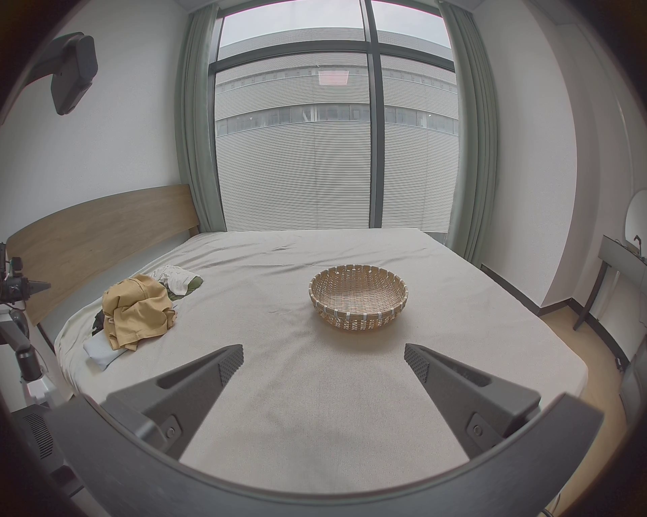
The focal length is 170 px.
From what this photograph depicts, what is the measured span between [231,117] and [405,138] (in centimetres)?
148.7

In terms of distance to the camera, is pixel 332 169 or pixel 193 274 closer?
pixel 193 274

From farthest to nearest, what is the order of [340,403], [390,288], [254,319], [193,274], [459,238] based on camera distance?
[459,238]
[193,274]
[390,288]
[254,319]
[340,403]

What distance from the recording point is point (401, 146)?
115.2 centimetres

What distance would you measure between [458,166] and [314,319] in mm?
1602

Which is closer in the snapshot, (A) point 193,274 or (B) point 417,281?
(B) point 417,281

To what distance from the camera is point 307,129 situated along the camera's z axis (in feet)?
4.001

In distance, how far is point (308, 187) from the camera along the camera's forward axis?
55.24 inches

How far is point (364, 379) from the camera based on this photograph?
295 millimetres

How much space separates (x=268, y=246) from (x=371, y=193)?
94.1 centimetres

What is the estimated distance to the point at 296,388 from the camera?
0.288m

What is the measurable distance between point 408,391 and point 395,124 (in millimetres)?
1581

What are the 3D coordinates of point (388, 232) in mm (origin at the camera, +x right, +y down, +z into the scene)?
(483, -196, 1248)

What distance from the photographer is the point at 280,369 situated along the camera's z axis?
0.328 metres

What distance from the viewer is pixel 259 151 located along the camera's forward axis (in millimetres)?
1291

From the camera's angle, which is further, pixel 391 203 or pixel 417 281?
pixel 391 203

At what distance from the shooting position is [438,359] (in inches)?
2.65

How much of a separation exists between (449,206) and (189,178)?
7.488ft

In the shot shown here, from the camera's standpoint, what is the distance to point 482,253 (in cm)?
123.8

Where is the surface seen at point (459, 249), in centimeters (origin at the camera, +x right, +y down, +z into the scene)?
(120.9, -8.1, 131.1)

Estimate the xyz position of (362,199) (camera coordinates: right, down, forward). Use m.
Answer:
(0.339, -0.502, 1.436)

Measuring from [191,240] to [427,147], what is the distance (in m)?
2.057

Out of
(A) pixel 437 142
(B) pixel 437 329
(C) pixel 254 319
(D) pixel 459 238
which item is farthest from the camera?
(D) pixel 459 238
